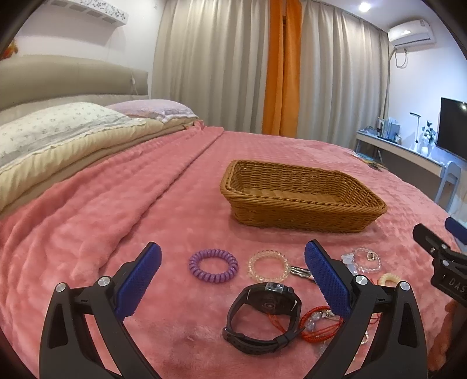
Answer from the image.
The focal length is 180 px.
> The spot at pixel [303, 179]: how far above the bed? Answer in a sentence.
Relative to the bed, the height of the spot at pixel [303, 179] is 0.031 meters.
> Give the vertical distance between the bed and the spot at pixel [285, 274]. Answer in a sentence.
Measured up from the bed, the spot at pixel [285, 274] is at 0.000 meters.
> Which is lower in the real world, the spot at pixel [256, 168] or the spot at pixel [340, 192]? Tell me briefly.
The one that's lower is the spot at pixel [340, 192].
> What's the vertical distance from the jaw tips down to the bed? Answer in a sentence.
To bring its tips level with the bed, the hand must descend 0.071 meters.
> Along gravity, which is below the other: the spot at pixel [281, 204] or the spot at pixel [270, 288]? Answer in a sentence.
Of the spot at pixel [281, 204] and the spot at pixel [270, 288], the spot at pixel [270, 288] is lower.
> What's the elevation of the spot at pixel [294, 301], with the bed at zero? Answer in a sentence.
Relative to the bed, the height of the spot at pixel [294, 301] is 0.021 meters.
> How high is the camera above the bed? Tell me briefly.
The camera is 0.159 meters above the bed.
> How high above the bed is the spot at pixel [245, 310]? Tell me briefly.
The spot at pixel [245, 310] is 0.000 meters above the bed.
